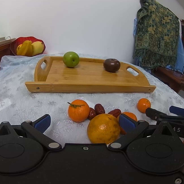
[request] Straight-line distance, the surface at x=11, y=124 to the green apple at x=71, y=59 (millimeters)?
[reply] 279 mm
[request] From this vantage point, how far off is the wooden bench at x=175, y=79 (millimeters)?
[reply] 578 mm
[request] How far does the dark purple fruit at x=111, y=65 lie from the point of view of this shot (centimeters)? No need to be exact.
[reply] 38 cm
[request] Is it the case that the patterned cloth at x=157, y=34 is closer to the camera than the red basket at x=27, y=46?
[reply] No
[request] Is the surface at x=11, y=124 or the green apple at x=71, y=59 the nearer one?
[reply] The surface at x=11, y=124
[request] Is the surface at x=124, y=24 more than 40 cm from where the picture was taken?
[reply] Yes
